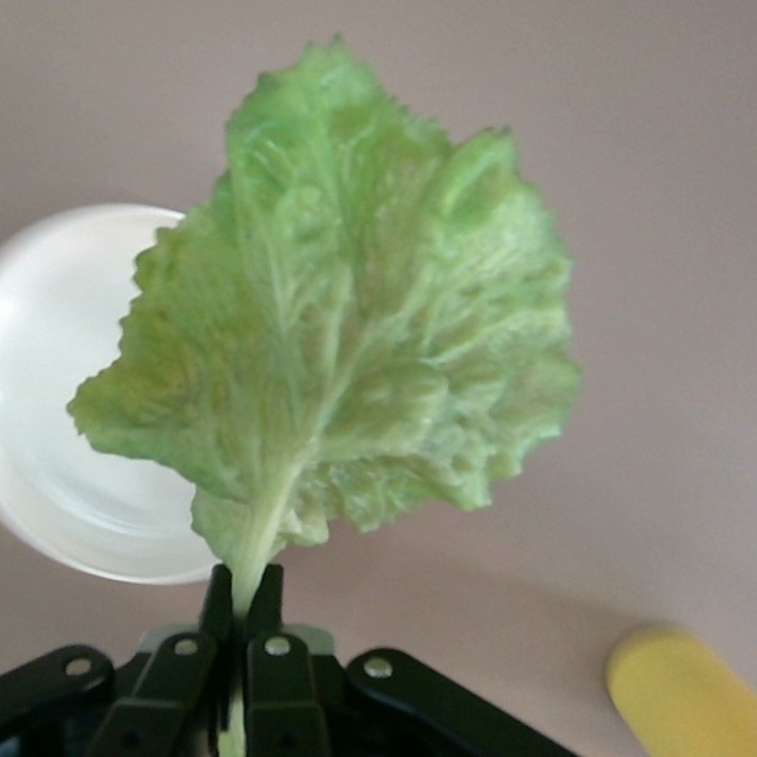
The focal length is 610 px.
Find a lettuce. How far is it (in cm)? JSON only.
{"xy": [344, 346], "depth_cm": 13.5}
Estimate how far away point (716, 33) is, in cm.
29.6
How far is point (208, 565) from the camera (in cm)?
33.1
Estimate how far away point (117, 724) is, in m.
0.09
